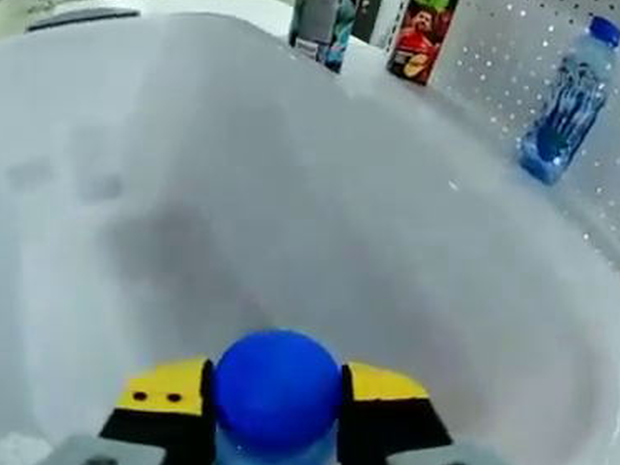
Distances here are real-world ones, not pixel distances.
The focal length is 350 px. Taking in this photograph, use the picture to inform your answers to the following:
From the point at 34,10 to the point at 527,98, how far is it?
6304 mm

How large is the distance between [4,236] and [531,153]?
0.575 m

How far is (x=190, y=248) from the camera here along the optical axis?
0.315 m

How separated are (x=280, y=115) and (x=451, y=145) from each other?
7.66 inches

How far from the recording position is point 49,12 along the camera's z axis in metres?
3.329

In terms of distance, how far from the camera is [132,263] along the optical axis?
307mm

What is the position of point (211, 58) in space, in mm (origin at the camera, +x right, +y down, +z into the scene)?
(-91, -163, 292)

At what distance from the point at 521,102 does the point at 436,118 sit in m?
0.172

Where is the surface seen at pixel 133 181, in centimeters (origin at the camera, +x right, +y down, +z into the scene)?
(-18.5, -5.1, 33.4)

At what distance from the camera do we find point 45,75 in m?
0.217

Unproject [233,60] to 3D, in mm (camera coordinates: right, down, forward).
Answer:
(-67, -155, 283)

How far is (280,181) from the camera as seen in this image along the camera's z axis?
0.868 feet

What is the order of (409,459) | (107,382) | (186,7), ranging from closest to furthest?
1. (409,459)
2. (107,382)
3. (186,7)

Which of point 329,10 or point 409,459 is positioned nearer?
point 409,459

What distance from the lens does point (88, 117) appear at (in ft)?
0.887

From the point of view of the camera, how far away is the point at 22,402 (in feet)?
0.632

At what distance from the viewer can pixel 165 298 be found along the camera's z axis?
0.981 feet

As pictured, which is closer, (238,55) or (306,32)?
(238,55)

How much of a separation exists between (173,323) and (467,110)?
1.505ft

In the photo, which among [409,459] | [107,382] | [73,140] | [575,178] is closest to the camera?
[409,459]

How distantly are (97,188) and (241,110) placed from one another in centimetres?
17.9

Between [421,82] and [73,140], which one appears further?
[421,82]

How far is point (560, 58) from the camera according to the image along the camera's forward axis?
1.125 ft
